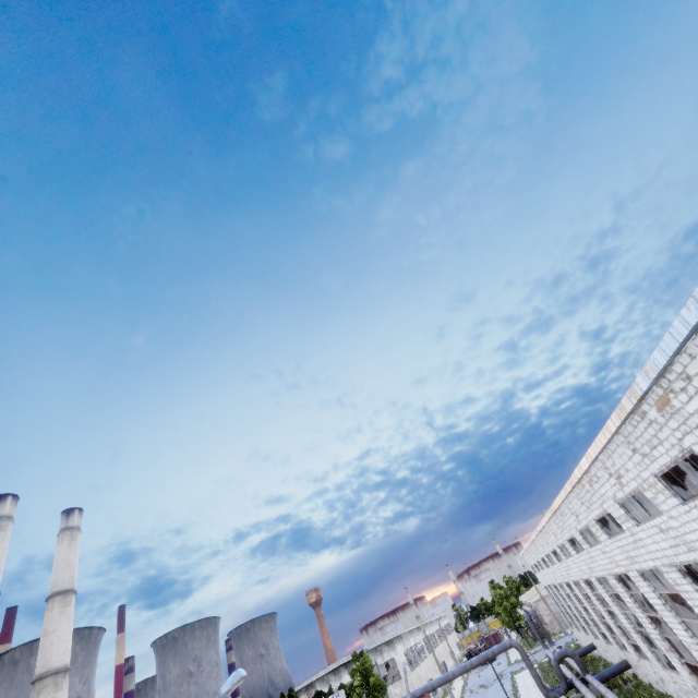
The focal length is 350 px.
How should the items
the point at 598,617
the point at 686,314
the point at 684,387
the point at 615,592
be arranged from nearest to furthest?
the point at 686,314, the point at 684,387, the point at 615,592, the point at 598,617

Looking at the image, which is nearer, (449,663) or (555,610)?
(555,610)

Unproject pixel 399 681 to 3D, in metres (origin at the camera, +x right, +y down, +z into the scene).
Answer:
(7.11, 46.57, 48.94)

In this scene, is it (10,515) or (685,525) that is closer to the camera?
(685,525)

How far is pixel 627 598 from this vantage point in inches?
795

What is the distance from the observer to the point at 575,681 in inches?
1143

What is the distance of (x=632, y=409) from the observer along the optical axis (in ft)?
34.7

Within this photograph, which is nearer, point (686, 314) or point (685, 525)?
point (686, 314)

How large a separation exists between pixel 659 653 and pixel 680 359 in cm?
2571

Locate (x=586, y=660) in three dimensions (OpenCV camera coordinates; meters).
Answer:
(25.53, 33.51, 37.56)

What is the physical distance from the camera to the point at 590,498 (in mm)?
17625

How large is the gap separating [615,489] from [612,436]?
3900 mm

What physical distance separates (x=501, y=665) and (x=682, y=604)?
59.8 meters

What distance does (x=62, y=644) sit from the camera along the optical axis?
31391mm

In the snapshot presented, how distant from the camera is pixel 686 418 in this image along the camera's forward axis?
358 inches

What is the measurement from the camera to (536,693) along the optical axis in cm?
3662

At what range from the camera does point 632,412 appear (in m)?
10.9

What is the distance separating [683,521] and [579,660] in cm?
2890

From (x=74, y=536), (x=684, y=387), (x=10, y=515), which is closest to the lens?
(x=684, y=387)

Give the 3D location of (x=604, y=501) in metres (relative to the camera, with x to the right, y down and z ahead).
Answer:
(11.90, 7.08, 16.23)

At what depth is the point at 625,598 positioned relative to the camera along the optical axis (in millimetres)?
20531

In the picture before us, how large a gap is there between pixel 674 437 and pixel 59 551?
166ft

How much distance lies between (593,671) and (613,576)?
22233 mm
